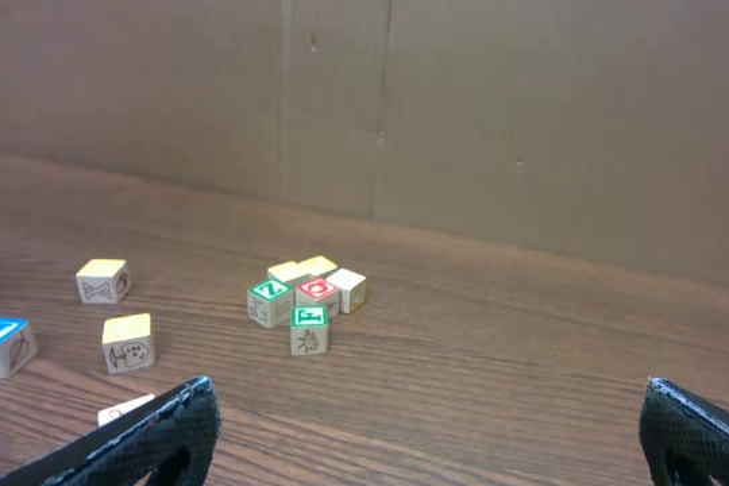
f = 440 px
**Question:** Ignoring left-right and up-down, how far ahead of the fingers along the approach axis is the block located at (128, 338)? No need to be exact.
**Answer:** 0.19 meters

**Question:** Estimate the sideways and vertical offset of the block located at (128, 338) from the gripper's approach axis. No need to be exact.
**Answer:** 0.22 meters left / 0.13 meters down

